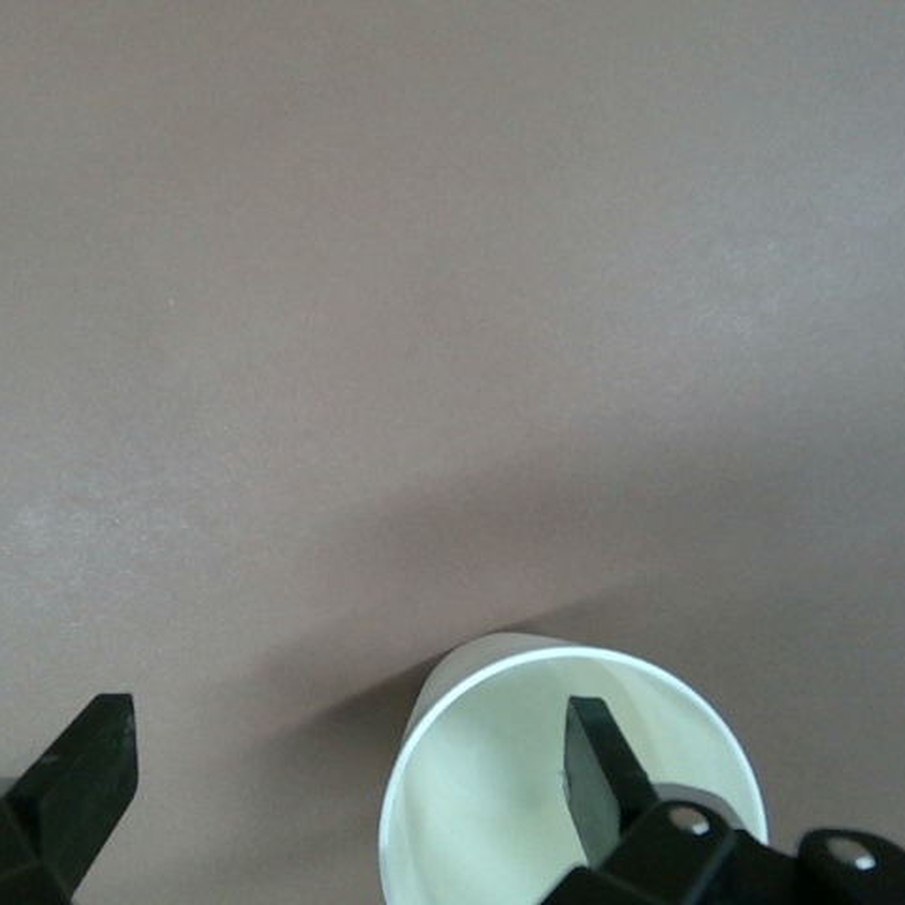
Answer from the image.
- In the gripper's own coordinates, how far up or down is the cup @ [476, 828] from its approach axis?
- down 0.052 m
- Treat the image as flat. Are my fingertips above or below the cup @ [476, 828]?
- above
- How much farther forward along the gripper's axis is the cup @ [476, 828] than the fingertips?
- around 0.048 m
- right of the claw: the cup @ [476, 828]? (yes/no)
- yes
